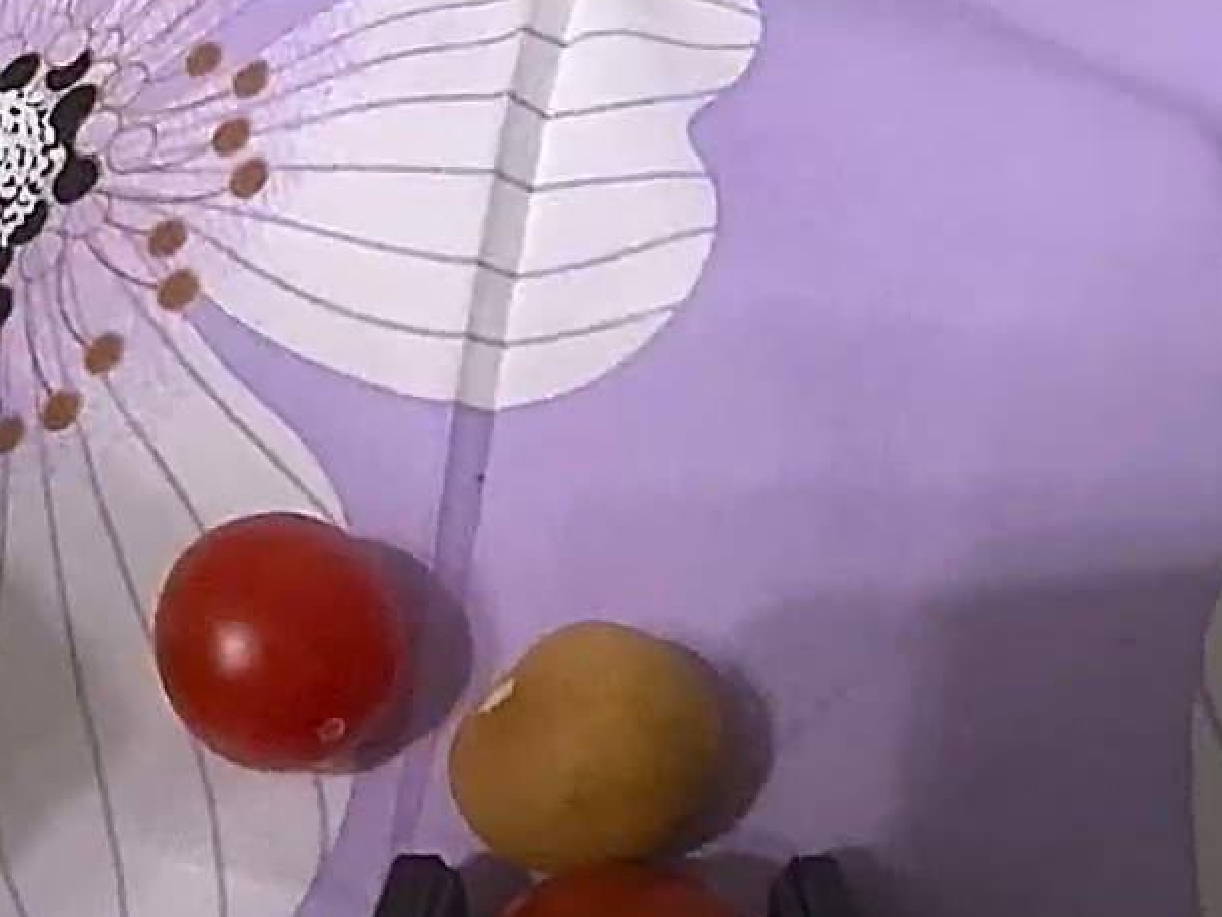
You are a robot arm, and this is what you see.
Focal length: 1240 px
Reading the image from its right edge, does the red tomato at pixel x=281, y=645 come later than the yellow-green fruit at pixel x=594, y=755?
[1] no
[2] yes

2

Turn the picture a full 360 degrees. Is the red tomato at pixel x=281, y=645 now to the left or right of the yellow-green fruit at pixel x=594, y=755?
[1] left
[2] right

1

